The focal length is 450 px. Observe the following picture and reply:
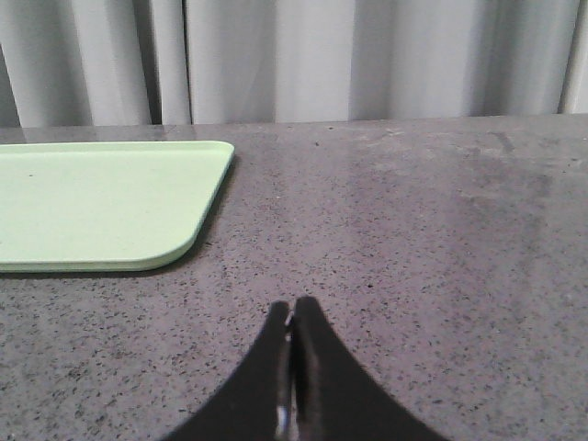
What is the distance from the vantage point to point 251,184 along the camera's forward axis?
1.445 ft

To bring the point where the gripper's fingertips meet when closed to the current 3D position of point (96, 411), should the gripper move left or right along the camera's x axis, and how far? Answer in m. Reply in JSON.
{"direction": "left", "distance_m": 0.089}

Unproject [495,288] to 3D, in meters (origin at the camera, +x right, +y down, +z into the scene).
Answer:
(0.123, 0.047, 0.274)

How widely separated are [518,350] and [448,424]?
6.4 centimetres

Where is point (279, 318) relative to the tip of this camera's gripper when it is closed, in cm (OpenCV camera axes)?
(-0.6, -0.8, -1.6)

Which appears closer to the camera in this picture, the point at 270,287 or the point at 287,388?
the point at 287,388

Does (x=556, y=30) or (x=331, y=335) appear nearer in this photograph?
(x=331, y=335)

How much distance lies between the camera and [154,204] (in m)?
0.397

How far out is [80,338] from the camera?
24.6 centimetres

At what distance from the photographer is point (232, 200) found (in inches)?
15.94

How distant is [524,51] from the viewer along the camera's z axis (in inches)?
24.07

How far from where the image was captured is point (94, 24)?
612 millimetres

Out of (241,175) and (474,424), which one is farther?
(241,175)

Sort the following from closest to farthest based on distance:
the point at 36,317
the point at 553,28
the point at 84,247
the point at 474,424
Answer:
the point at 474,424, the point at 36,317, the point at 84,247, the point at 553,28

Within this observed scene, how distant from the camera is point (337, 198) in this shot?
40.2cm

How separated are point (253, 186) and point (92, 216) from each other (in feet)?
0.471

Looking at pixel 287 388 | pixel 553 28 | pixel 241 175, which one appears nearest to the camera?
pixel 287 388

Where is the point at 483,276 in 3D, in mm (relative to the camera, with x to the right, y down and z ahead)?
(121, 42, 286)

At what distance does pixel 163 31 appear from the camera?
2.002 ft

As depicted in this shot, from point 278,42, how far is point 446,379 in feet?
1.695

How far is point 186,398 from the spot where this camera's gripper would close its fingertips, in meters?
0.116

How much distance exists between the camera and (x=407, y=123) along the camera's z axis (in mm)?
623

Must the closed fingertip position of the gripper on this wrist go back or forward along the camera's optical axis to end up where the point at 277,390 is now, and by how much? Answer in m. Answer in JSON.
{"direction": "back", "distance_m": 0.043}

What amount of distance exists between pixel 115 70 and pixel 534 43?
56.9 cm

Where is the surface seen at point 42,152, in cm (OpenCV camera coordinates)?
(-29.0, -6.6, 53.3)

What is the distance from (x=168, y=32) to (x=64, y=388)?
1.686 ft
